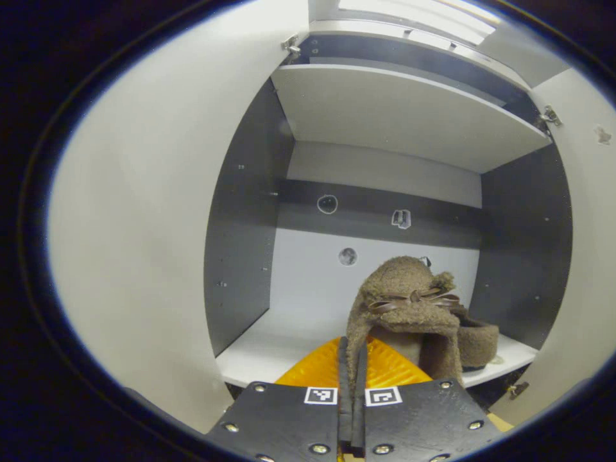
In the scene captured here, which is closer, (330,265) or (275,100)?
(275,100)

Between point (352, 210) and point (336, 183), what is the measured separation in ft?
0.198

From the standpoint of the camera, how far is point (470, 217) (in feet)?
1.065

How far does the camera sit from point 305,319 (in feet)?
1.138

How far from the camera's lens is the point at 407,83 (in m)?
0.188

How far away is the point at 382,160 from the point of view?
35.0 cm

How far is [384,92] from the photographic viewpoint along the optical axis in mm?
225

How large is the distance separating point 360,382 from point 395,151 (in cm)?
41.7

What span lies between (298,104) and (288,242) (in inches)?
10.65

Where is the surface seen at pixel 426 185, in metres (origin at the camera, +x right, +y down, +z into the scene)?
(0.226, -0.103, 0.342)

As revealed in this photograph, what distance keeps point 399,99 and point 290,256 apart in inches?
13.64

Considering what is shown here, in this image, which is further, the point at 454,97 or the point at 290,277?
the point at 290,277

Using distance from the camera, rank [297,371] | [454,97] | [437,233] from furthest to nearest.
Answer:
[437,233] → [454,97] → [297,371]

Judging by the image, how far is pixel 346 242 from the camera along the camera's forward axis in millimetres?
346

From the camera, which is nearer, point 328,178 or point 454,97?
point 454,97

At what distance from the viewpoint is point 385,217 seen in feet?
1.117

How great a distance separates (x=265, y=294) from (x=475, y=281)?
16.90 inches

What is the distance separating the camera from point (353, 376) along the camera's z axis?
0.080 metres

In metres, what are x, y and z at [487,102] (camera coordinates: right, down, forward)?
(0.245, -0.222, 0.151)

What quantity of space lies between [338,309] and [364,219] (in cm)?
19.1

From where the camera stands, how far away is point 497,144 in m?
0.228

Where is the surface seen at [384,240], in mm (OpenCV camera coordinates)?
(133, 19, 340)

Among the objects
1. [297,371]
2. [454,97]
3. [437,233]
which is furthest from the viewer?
[437,233]
